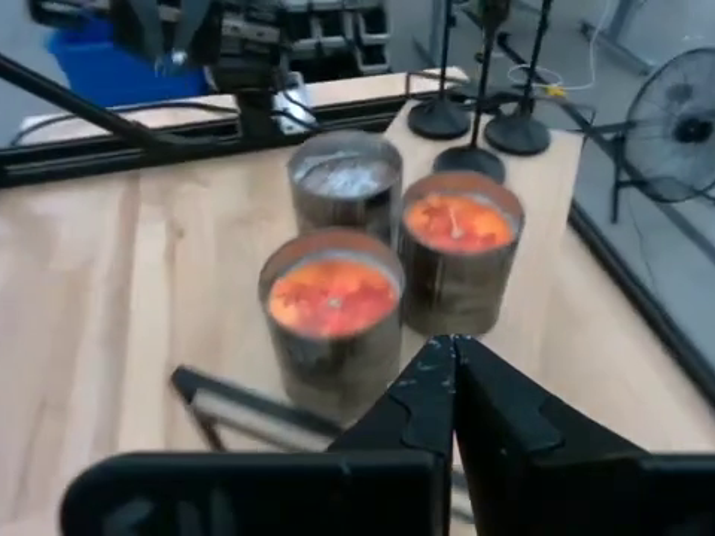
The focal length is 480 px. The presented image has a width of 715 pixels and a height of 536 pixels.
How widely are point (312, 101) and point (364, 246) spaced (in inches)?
24.17

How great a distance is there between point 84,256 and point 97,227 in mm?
54

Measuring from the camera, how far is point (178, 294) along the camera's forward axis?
56.1cm

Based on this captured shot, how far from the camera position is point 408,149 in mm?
488

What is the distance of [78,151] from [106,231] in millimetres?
179

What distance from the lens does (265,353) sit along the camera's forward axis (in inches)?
19.70

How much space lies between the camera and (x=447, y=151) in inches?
18.42

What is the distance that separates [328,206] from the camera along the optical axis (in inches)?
12.39

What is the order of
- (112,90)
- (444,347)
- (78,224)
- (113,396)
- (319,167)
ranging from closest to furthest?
(444,347) → (319,167) → (113,396) → (78,224) → (112,90)

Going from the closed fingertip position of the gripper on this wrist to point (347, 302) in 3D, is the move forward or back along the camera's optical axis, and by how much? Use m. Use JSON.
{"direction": "forward", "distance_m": 0.146}

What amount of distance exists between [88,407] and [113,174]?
0.37 metres

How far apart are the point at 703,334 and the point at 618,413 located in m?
1.33

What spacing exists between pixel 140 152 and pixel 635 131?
1.82 meters

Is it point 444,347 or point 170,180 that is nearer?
point 444,347

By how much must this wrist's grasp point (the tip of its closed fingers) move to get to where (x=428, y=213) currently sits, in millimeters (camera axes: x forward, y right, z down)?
(204, 26, -55)

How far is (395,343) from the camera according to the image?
10.23 inches

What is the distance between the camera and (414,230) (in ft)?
0.99

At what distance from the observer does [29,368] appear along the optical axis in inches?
19.83

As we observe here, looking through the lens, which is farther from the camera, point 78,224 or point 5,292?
point 78,224

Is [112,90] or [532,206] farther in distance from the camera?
[112,90]

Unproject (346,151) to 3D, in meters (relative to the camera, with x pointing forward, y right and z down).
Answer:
(0.347, -0.007, -0.083)

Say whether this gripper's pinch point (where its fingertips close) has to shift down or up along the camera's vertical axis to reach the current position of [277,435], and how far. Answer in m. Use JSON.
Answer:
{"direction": "down", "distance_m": 0.080}

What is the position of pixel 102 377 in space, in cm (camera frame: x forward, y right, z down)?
(49.2, -24.8, 10.7)

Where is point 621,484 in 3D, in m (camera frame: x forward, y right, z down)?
(0.035, 0.020, 0.016)

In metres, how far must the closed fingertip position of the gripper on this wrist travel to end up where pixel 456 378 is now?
0.02

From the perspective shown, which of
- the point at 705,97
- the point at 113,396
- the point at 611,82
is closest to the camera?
the point at 113,396

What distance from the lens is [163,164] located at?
729 mm
